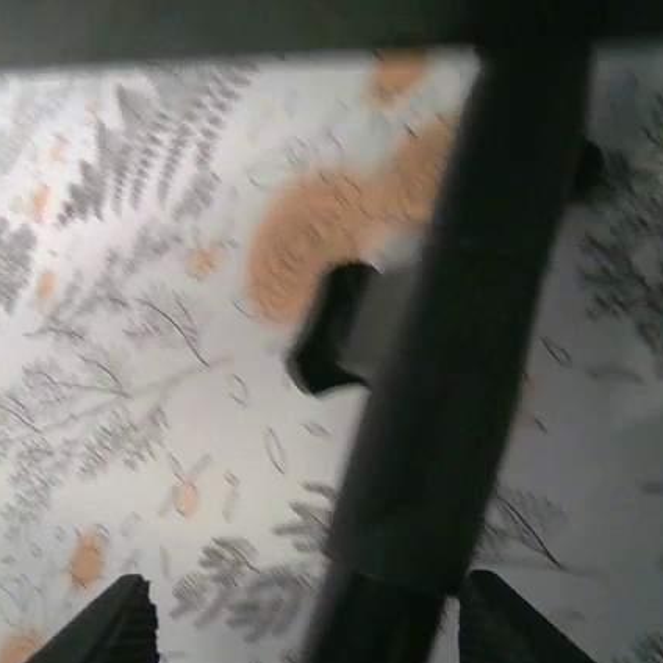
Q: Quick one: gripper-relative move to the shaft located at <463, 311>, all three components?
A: 2.0 centimetres right, 4.1 centimetres up, 1.5 centimetres forward.
